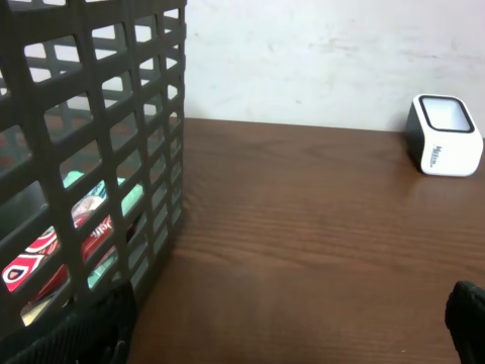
Prompt: left or right of the gripper, the grey basket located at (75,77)? Reply in plain English.
Response: Looks like left.

Prompt: How far must the end effector move forward until its tips are level with the grey basket, in metres? Reply in plain English.
Response: 0.067m ahead.

